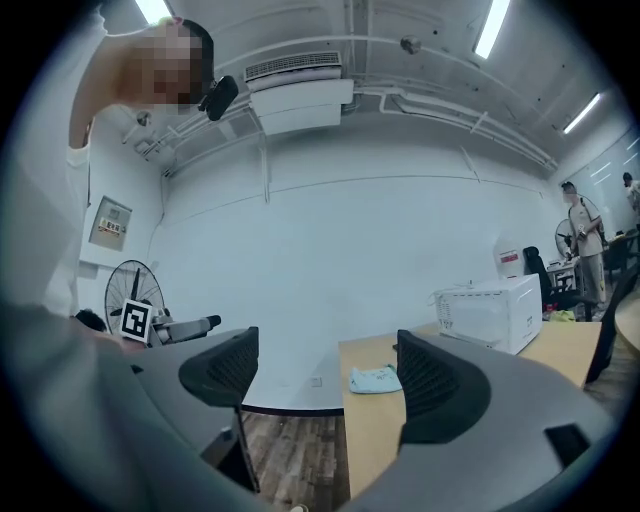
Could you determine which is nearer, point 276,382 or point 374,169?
point 276,382

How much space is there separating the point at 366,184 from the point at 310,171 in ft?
1.979

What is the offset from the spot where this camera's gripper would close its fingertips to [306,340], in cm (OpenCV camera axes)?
(-13.2, 61.5, 102.1)

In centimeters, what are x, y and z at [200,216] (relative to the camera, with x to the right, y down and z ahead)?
(-147.6, -49.7, 148.1)

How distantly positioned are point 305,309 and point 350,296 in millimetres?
377

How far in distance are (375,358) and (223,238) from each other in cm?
164.2

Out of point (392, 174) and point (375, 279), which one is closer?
point (375, 279)

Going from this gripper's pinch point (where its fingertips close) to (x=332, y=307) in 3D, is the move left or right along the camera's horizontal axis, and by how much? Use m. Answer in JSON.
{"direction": "right", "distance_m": 0.077}

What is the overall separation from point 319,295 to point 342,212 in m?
0.758

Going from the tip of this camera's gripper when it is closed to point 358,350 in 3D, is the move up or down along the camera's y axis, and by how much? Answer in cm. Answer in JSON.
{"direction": "down", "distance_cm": 48.7}

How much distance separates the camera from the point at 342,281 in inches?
47.39

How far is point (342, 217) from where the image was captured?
1.322 metres

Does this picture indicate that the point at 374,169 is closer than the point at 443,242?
No

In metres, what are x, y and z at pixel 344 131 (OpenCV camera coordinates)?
(0.266, -1.622, 1.594)

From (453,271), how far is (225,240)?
2.228m

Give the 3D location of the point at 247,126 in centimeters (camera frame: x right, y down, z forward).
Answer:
(-105.4, -181.9, 156.1)

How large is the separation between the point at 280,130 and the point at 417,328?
2.320 metres

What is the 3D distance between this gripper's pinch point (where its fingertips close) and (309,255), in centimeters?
117.3

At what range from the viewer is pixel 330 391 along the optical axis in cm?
101.8

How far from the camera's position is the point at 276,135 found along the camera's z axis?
1.676 meters

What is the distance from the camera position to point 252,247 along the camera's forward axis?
1.332 meters

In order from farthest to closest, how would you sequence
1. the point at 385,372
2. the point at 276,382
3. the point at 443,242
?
the point at 443,242, the point at 276,382, the point at 385,372

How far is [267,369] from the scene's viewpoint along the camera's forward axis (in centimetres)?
109.5

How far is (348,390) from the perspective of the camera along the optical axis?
0.428m

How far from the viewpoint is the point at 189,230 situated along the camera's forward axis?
1458mm

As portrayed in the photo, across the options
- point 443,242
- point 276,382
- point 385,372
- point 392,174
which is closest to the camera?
point 385,372

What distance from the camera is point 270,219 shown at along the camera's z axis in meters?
1.377
